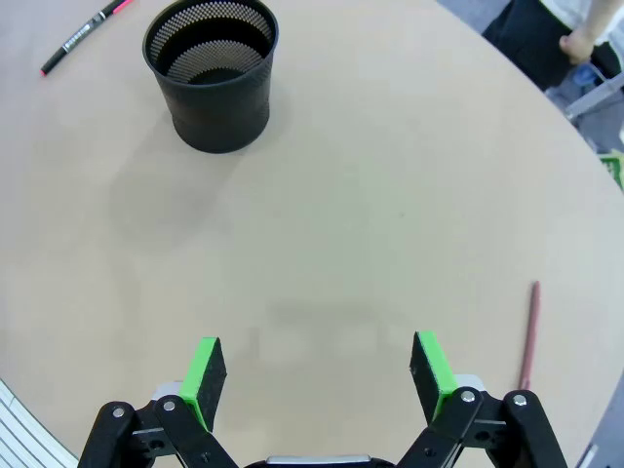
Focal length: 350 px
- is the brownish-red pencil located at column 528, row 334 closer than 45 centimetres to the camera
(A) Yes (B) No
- A
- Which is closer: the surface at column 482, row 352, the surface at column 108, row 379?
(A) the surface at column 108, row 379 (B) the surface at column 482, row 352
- A
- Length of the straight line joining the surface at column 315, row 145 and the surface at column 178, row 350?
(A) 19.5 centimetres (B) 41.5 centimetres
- A
